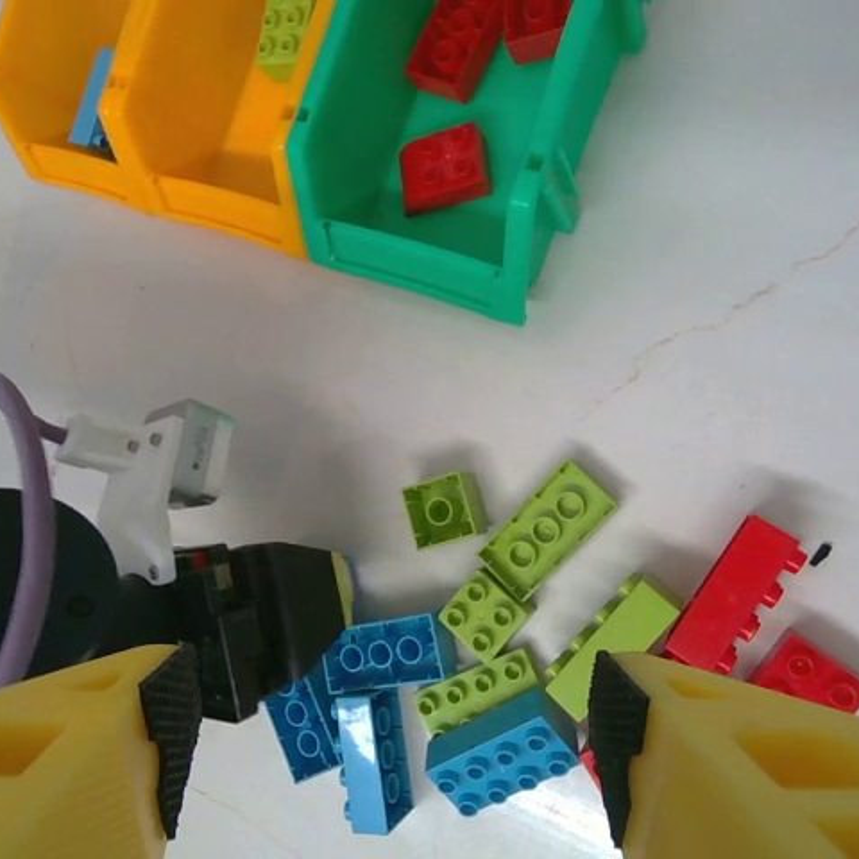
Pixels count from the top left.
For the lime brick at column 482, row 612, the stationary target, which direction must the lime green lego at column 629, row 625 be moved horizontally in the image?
Left.
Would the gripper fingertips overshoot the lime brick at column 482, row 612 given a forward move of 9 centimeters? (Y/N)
N.
